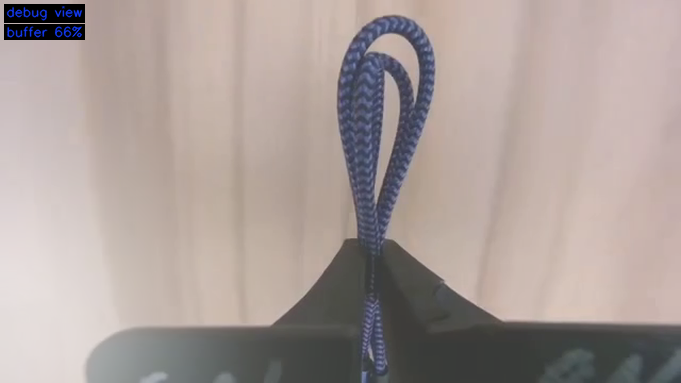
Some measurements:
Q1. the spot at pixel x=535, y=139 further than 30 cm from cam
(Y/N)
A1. N

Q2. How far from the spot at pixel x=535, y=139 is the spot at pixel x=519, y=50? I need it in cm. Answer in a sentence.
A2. The distance separating the spot at pixel x=519, y=50 and the spot at pixel x=535, y=139 is roughly 3.4 cm.

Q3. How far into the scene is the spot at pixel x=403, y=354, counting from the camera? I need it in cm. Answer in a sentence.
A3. Looking through the camera, the spot at pixel x=403, y=354 is about 7.3 cm away.

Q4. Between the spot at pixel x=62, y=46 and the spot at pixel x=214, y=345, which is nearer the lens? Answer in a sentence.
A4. Checking the spot at pixel x=214, y=345 against the spot at pixel x=62, y=46, the one with less depth is the spot at pixel x=214, y=345.

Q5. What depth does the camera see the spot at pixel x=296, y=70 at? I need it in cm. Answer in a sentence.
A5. The z-distance from the camera to the spot at pixel x=296, y=70 is 12.1 cm.

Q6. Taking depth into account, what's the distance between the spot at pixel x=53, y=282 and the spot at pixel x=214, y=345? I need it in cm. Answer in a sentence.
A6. A straight line from the spot at pixel x=53, y=282 to the spot at pixel x=214, y=345 would be 14.0 cm long.

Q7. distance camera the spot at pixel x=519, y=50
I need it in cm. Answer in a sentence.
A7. The depth of the spot at pixel x=519, y=50 is 12.5 cm.

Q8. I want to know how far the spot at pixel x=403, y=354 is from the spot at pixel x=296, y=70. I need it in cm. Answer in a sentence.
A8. The distance separating the spot at pixel x=403, y=354 and the spot at pixel x=296, y=70 is roughly 9.6 cm.

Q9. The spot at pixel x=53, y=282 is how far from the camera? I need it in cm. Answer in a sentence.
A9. The z-distance from the camera to the spot at pixel x=53, y=282 is 13.2 cm.

